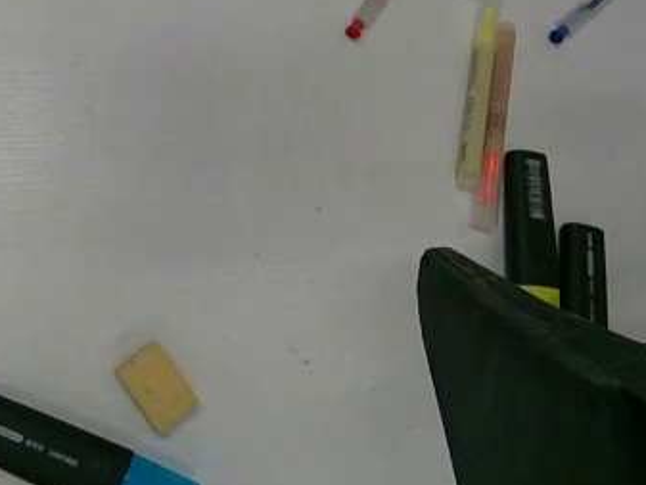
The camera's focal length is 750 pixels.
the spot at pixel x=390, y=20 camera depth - 40.4 cm
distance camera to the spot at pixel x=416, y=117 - 39.9 cm
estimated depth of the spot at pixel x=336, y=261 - 36.8 cm
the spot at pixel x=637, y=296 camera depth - 43.1 cm
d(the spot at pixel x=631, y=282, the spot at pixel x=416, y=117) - 14.7 cm
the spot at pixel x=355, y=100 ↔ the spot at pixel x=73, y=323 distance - 17.9 cm
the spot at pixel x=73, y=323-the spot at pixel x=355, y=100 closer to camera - the spot at pixel x=73, y=323
